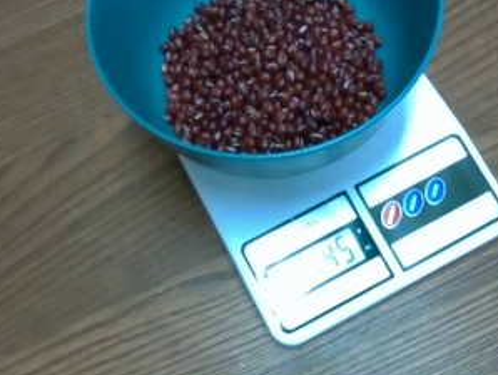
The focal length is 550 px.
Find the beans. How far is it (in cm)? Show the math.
Location: (274, 61)
Opposite edges: (164, 75), (377, 51)
Span in the image = √((377 − 164)² + (75 − 51)²) = 214 px
Physical span ≈ 12.0 cm
Depth = focal length × physical span ÷ span in the image = 550 × 12.0 ÷ 214 = 30.8 cm
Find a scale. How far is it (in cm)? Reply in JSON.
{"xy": [416, 213], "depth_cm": 30.5}
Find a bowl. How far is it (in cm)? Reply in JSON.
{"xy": [124, 27], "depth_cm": 28.0}
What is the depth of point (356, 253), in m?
0.30
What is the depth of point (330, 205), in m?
0.31
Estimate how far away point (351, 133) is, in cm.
23.7
